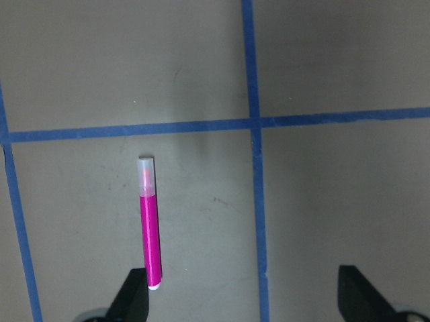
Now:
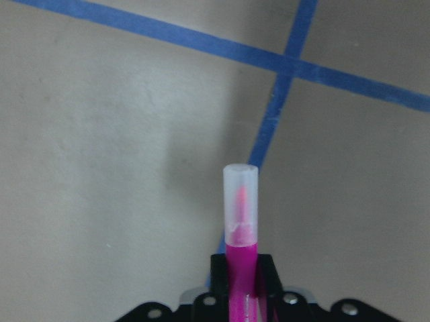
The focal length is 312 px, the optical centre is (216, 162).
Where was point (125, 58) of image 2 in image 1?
[159, 148]
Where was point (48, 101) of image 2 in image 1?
[122, 186]
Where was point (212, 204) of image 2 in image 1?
[236, 220]
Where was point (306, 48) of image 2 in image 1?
[261, 109]
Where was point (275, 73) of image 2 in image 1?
[248, 129]
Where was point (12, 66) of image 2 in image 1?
[98, 172]
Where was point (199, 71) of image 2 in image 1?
[203, 142]
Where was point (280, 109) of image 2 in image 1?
[259, 148]
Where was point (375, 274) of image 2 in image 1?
[367, 238]
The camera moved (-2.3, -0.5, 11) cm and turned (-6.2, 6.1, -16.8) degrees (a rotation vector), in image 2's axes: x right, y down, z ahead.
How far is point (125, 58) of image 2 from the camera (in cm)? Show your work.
Same point in image 1: (159, 148)
Lens distortion: small
Without the rotation = (159, 148) rotated by (6.2, -6.1, 16.8) degrees = (135, 92)
Parallax in y = 92 - 58 = 34 px
Pixels from centre = 92 - 162 = -70 px
Depth = (focal length × move down - pixels from centre × move ahead) / parallax = (312 × (-0.5) - (-70) × 11) / 34 = (-156 - (-770)) / 34 = 614 / 34 = 18.1 cm
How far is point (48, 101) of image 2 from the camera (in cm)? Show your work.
Same point in image 1: (122, 186)
Lens distortion: small
Without the rotation = (122, 186) rotated by (6.2, -6.1, 16.8) degrees = (87, 119)
Parallax in x = 87 - 48 = 39 px
Pixels from centre = 87 - 216 = -129 px
Depth = (focal length × move right - pixels from centre × move ahead) / parallax = (312 × (-2.3) - (-129) × 11) / 39 = (-717.6 - (-1419)) / 39 = 701.4 / 39 = 18.0 cm
